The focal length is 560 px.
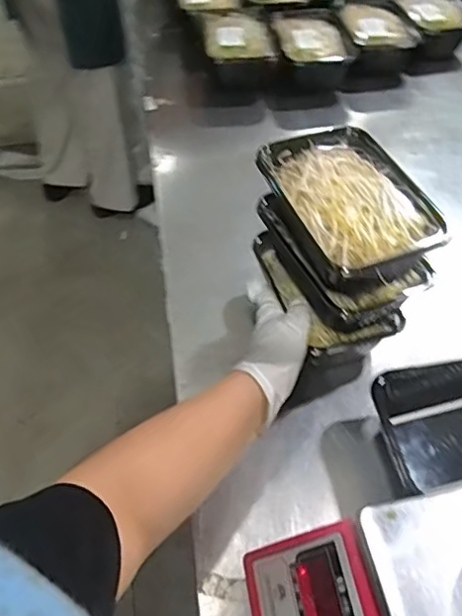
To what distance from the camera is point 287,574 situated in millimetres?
443

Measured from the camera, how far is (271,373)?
495 millimetres

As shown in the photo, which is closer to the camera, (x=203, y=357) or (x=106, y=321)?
(x=203, y=357)

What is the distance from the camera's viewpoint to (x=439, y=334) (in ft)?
2.110

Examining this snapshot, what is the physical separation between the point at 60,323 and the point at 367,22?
1.151m

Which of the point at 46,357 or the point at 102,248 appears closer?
the point at 46,357

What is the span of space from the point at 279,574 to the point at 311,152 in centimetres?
37.8

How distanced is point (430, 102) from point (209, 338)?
612mm

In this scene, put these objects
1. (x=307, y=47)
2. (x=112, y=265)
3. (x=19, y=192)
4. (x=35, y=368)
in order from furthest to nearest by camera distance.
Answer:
(x=19, y=192) > (x=112, y=265) > (x=35, y=368) > (x=307, y=47)

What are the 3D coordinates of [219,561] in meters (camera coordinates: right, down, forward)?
(-0.010, 0.218, 0.492)

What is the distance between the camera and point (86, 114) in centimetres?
157.4

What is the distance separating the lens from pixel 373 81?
38.23 inches

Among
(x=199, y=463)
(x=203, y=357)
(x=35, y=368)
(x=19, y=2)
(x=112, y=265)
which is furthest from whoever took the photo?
(x=112, y=265)

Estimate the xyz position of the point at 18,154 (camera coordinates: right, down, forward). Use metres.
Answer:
(-0.774, -0.560, 2.038)

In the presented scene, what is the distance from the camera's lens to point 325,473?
0.554 m

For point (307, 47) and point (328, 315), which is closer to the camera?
point (328, 315)

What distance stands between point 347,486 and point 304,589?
13.6 cm

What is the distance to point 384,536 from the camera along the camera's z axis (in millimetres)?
405

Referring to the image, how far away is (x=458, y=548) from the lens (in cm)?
40.2

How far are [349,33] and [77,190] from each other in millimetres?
1221

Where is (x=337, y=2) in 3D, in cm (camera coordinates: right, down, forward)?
(20.2, -57.7, 103.9)

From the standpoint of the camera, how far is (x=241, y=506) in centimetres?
52.8

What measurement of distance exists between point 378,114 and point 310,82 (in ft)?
0.429
